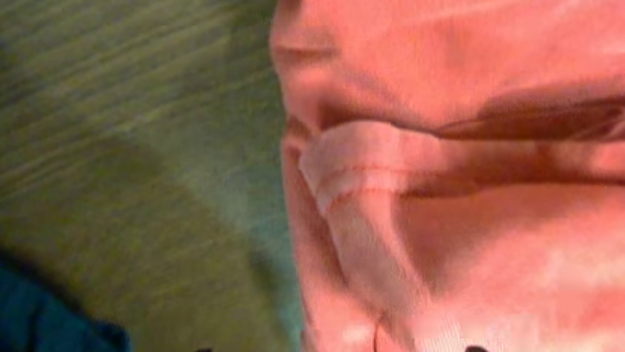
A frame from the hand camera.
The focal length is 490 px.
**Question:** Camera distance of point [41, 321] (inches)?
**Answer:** The estimated depth of point [41, 321] from the camera is 6.8in.

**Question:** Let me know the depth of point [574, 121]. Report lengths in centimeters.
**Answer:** The depth of point [574, 121] is 15.5cm.

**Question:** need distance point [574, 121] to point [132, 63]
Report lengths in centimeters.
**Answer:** Point [574, 121] and point [132, 63] sit about 14.6cm from each other.

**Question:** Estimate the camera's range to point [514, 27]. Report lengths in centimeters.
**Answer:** The z-distance from the camera to point [514, 27] is 14.8cm.

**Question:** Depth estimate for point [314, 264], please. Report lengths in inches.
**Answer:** Relative to the camera, point [314, 264] sits at a depth of 6.0in.

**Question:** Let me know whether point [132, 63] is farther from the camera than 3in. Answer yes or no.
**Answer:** yes

